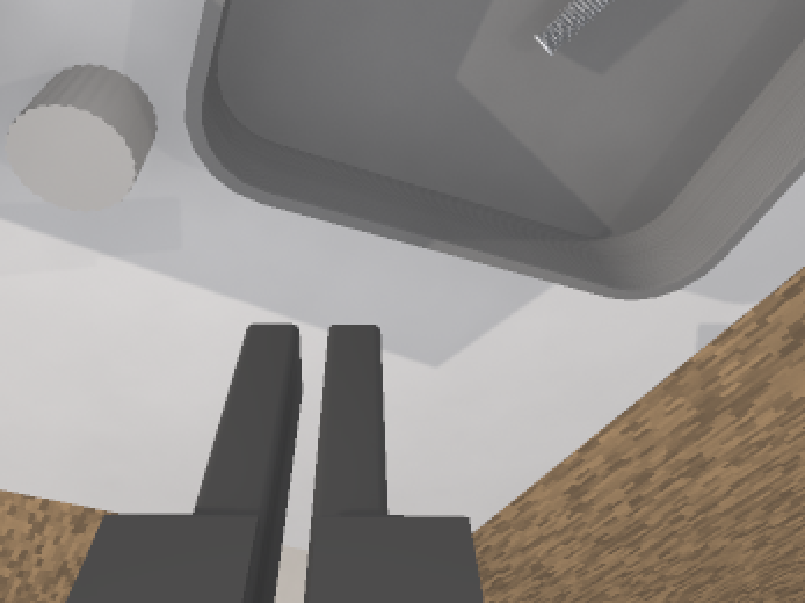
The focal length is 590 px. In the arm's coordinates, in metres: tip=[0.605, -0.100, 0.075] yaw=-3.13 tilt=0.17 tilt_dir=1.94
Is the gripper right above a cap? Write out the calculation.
Cap: at (82, 137)
Spot straight below the gripper: (316, 174)
Offset right in the image ≈ -0.058 m
Offset up in the image ≈ 0.029 m
Image right, in the arm's axes = (cos(yaw), sin(yaw)) = (cos(-3.13), sin(-3.13)) = (-1.000, -0.012)
Image up, in the arm's axes = (-sin(yaw), cos(yaw)) = (0.012, -1.000)
Move = offset right * image right + offset up * image up = -0.058 * (-1.000, -0.012) + 0.029 * (0.012, -1.000) = (0.058, -0.028) m
Target = tip + move = (0.605, -0.100) + (0.058, -0.028) = (0.663, -0.128) m
Length of the move = sqrt(0.058^2 + (-0.028)^2) = 0.064 m
Lined up (within 0.02 m)? 0.064 >= 0.02, so no
